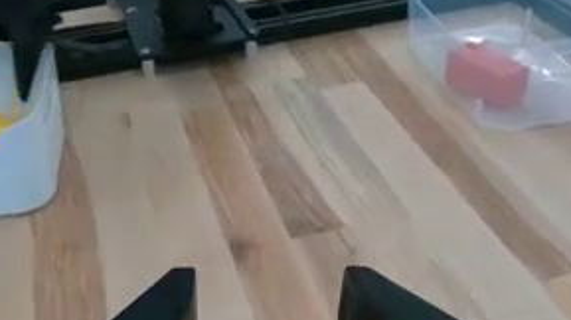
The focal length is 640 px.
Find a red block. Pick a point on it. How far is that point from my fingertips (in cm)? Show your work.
Where the fingertips would meet: at (273, 298), depth ≈ 10.9 cm
Red block: at (489, 76), depth ≈ 50.4 cm
Forward = object depth - fingertip depth = 50.4 - 10.9 = 39.5 cm
Right of the fingertips ≈ 21.0 cm
Down from the fingertips ≈ -10.9 cm
Straight-line distance = √(forward² + right² + down²) = √(39.5² + 21.0² + (-10.9)²) = 46.0 cm
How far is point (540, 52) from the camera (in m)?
0.480
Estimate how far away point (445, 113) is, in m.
0.548
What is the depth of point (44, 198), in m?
0.489
